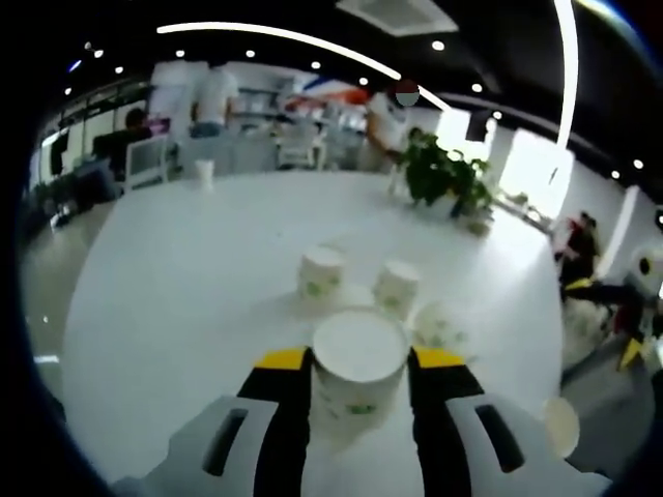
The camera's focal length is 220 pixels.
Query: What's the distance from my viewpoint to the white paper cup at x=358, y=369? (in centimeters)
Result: 9.6
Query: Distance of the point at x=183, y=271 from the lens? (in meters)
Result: 0.281
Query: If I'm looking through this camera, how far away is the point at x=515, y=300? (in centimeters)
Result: 41.2
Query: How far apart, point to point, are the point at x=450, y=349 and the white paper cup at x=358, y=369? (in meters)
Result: 0.171
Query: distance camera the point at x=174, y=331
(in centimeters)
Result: 19.2
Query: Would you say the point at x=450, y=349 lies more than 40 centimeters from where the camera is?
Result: No
